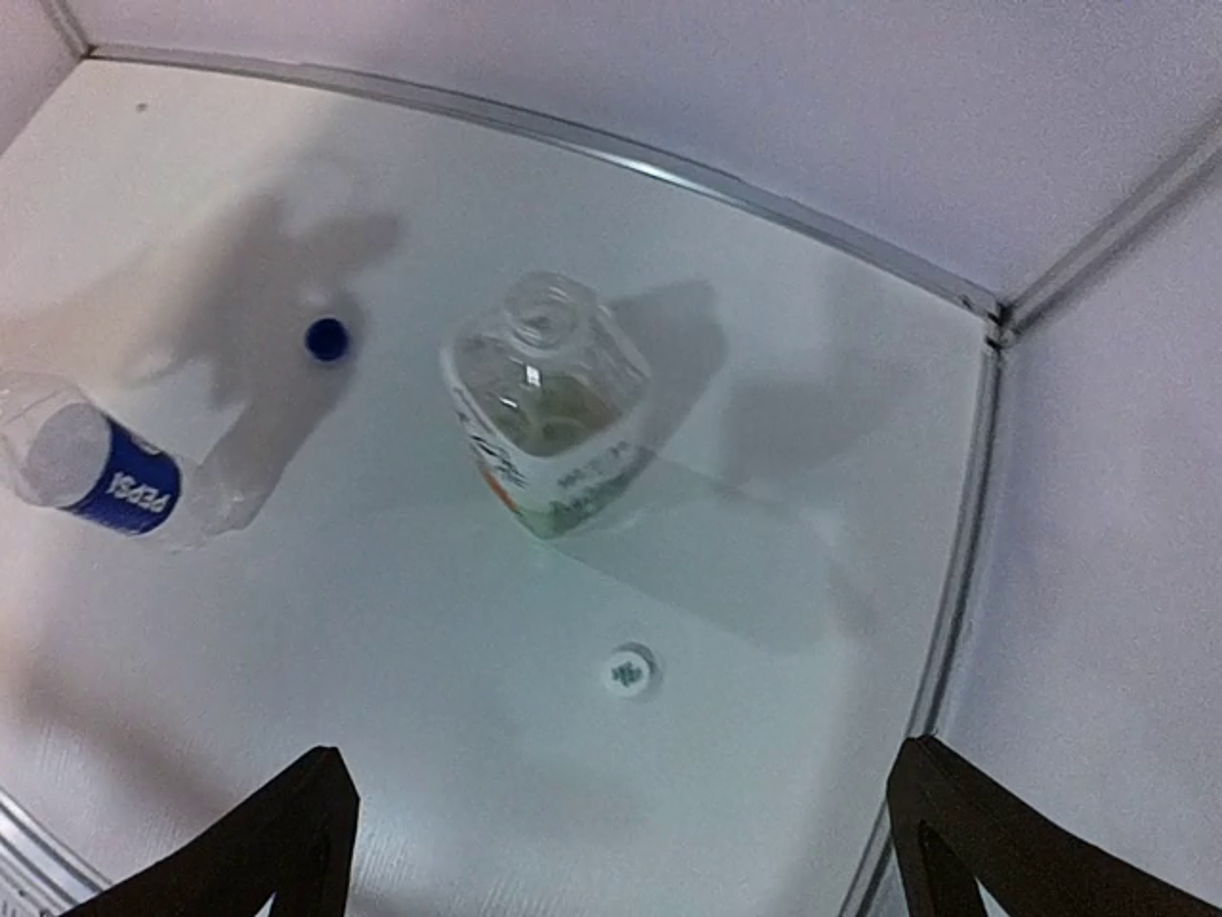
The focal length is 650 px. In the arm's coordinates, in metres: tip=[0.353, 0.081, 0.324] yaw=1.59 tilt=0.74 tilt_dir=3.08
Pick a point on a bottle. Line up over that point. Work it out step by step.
Bottle: pixel (545, 377)
Spot straight below the gripper: (581, 692)
Gap right in the image ≈ -0.017 m
Gap up in the image ≈ 0.124 m
Image right, in the arm's axes = (cos(yaw), sin(yaw)) = (cos(1.59), sin(1.59)) = (-0.019, 1.000)
Image up, in the arm's axes = (-sin(yaw), cos(yaw)) = (-1.000, -0.019)
Move = gap right × image right + gap up × image up = -0.017 × (-0.019, 1.000) + 0.124 × (-1.000, -0.019) = (-0.124, -0.019) m
Target = tip + move = (0.353, 0.081) + (-0.124, -0.019) = (0.229, 0.062) m
Distance to move = √((-0.124)² + (-0.019)²) = 0.125 m
Lined up already (within 0.02 m)? 0.125 ≥ 0.02, so no
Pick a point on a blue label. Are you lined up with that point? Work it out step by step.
Blue label: pixel (134, 497)
Spot straight below the gripper: (581, 692)
Gap right in the image ≈ -0.243 m
Gap up in the image ≈ 0.091 m
Image right, in the arm's axes = (cos(yaw), sin(yaw)) = (cos(1.59), sin(1.59)) = (-0.019, 1.000)
Image up, in the arm's axes = (-sin(yaw), cos(yaw)) = (-1.000, -0.019)
Move = gap right × image right + gap up × image up = -0.243 × (-0.019, 1.000) + 0.091 × (-1.000, -0.019) = (-0.086, -0.245) m
Target = tip + move = (0.353, 0.081) + (-0.086, -0.245) = (0.267, -0.164) m
Distance to move = √((-0.086)² + (-0.245)²) = 0.260 m
Lined up (within 0.02 m)? 0.260 ≥ 0.02, so no
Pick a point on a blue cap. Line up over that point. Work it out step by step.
Blue cap: pixel (329, 339)
Spot straight below the gripper: (581, 692)
Gap right in the image ≈ -0.185 m
Gap up in the image ≈ 0.242 m
Image right, in the arm's axes = (cos(yaw), sin(yaw)) = (cos(1.59), sin(1.59)) = (-0.019, 1.000)
Image up, in the arm's axes = (-sin(yaw), cos(yaw)) = (-1.000, -0.019)
Move = gap right × image right + gap up × image up = -0.185 × (-0.019, 1.000) + 0.242 × (-1.000, -0.019) = (-0.238, -0.190) m
Target = tip + move = (0.353, 0.081) + (-0.238, -0.190) = (0.115, -0.109) m
Distance to move = √((-0.238)² + (-0.190)²) = 0.305 m
Lined up already (within 0.02 m)? 0.305 ≥ 0.02, so no
